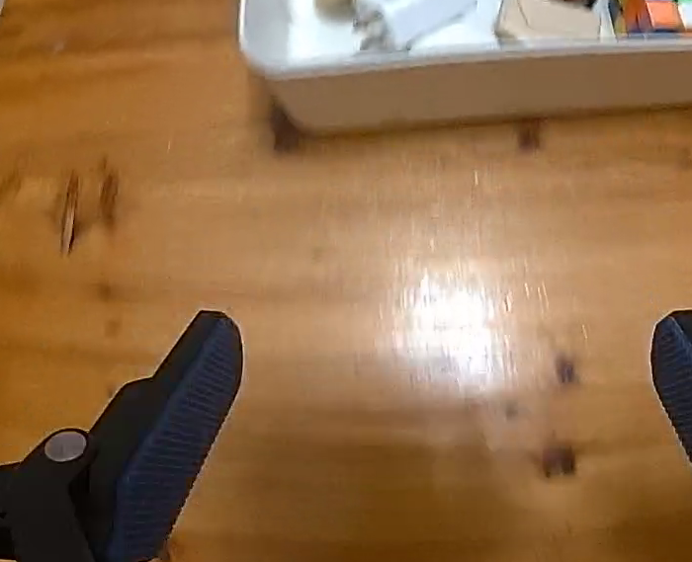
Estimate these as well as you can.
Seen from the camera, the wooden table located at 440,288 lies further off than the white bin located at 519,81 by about 41 mm.
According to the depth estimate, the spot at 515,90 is 272 mm from the camera.
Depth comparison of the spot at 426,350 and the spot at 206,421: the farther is the spot at 426,350.
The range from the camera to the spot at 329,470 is 293 mm.
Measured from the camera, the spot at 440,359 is 298 mm away.
